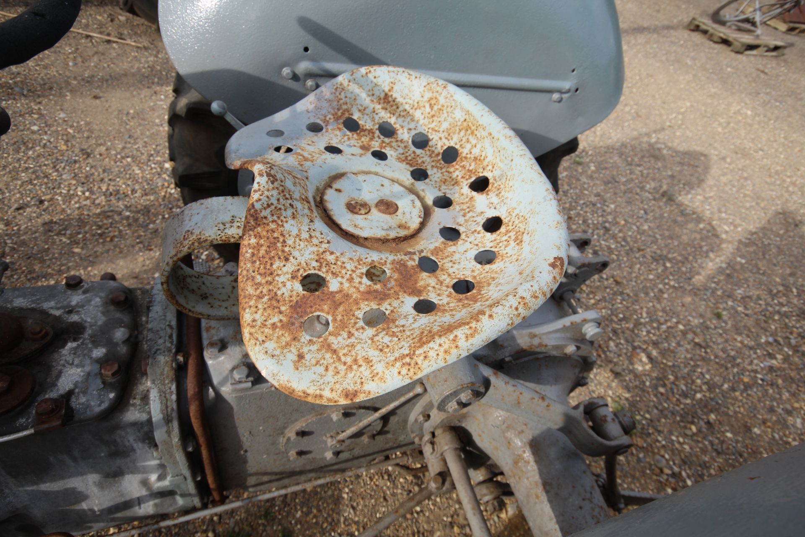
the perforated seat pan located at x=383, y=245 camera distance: 0.9 m
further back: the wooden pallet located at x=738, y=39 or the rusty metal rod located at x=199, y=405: the wooden pallet
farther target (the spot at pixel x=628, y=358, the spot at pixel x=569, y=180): the spot at pixel x=569, y=180
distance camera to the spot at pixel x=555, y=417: 1.1 m
